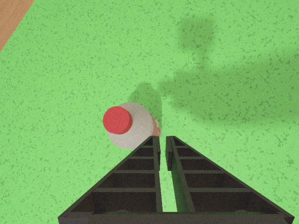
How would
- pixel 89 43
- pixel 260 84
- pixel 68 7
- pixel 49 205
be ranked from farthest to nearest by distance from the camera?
pixel 68 7 > pixel 89 43 > pixel 49 205 > pixel 260 84

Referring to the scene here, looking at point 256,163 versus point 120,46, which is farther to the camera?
point 120,46

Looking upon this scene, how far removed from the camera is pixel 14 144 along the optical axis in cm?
37.8

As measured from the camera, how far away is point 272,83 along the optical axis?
30.4 cm

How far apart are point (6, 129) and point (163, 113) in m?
0.35

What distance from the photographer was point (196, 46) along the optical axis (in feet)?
1.13

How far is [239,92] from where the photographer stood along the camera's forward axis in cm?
31.2

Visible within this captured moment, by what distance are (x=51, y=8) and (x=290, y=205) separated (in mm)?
626

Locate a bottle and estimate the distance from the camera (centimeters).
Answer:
(130, 125), 19.3 centimeters

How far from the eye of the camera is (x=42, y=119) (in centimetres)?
37.7

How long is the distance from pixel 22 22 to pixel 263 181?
0.62 metres

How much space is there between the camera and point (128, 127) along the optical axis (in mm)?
192

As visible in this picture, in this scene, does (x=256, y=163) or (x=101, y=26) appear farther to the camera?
(x=101, y=26)

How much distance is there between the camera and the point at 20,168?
1.195ft

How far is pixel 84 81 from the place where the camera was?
1.235 feet

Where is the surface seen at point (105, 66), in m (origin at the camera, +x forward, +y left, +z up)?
(0.374, 0.093, 0.097)

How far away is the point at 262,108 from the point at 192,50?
16.4cm

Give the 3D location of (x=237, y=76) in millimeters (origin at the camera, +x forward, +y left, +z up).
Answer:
(318, -157, 64)
